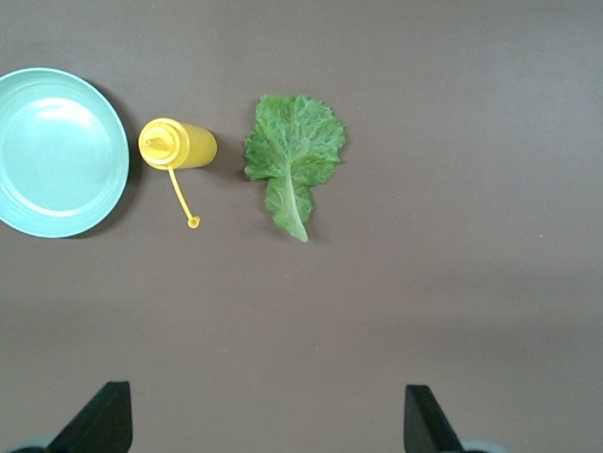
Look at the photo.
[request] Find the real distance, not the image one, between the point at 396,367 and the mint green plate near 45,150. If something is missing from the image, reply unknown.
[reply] Around 0.519 m.
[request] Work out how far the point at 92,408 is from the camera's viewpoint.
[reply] Close to 0.130 m.
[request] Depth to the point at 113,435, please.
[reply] Its depth is about 0.137 m.
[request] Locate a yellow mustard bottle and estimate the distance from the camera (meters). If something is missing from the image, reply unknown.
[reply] 176,143, 0.422 m
